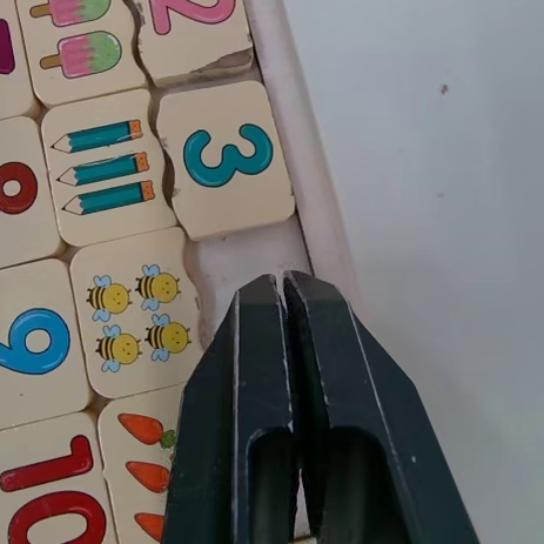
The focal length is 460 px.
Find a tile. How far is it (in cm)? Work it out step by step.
Position in the image: (106, 159)
Edge pixels: (92, 100), (120, 237)
Size in pixels = sqrt((120 - 92)^2 + (237 - 100)^2) = 140 px
Physical size ≈ 3.5 cm
Depth = focal length * physical size / size in pixels = 460 * 3.5 / 140 = 11.5 cm
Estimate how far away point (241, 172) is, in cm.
10.9
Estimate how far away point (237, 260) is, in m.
0.108
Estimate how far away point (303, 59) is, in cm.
11.4
